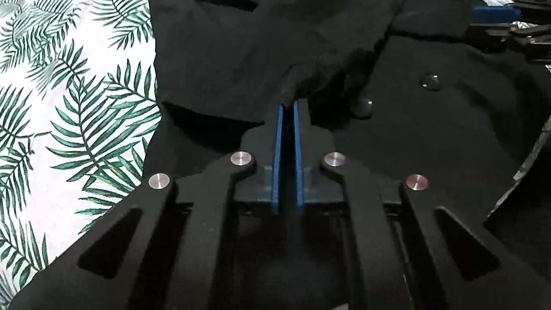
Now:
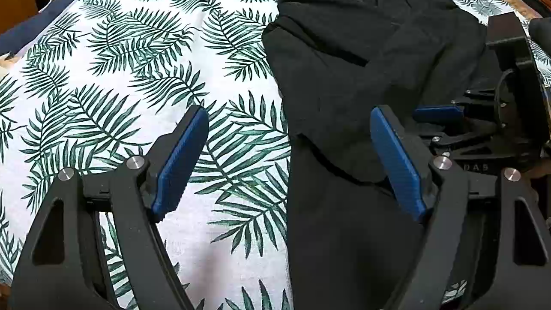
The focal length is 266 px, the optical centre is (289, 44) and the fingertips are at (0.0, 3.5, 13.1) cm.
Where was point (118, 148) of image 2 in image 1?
[14, 144]
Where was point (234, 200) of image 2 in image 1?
[98, 185]
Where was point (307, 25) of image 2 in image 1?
out of view
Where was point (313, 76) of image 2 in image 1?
[192, 31]
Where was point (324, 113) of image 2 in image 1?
[196, 69]
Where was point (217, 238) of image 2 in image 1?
[82, 229]
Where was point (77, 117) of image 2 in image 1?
out of view
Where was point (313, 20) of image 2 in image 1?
out of view
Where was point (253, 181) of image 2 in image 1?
[118, 162]
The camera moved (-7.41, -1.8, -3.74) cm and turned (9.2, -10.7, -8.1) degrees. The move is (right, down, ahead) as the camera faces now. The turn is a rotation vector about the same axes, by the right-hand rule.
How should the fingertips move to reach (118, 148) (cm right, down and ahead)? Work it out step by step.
Match in image 1: (14, 144)
Lens distortion: too large to triangulate
Depth by eye ≈ 18.9 cm
Right of the camera ≈ -15.3 cm
Down from the camera ≈ 9.4 cm
From the fingertips = (right, down, depth) - fingertips = (-15.3, 9.4, 18.9) - (0.0, 3.5, 13.1) = (-15.3, 5.9, 5.8) cm
Between the fingers? no
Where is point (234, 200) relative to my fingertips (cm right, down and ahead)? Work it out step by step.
Match in image 1: (98, 185)
Lens distortion: too large to triangulate
Depth by eye ≈ 16.7 cm
Right of the camera ≈ -4.0 cm
Down from the camera ≈ 11.4 cm
From the fingertips = (right, down, depth) - fingertips = (-4.0, 11.4, 16.7) - (0.0, 3.5, 13.1) = (-4.0, 7.9, 3.6) cm
Between the fingers? no
